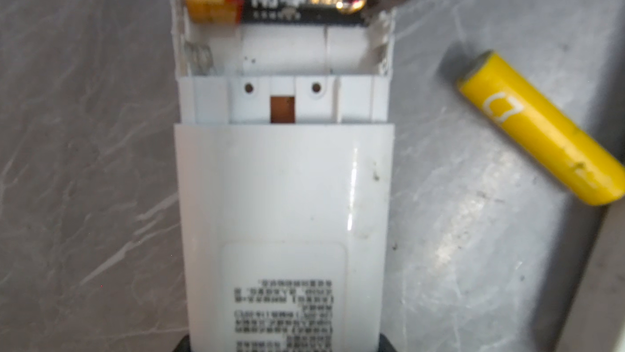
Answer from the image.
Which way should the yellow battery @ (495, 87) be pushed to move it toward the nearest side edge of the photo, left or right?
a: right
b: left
a
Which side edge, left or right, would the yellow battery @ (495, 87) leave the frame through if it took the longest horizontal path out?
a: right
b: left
b
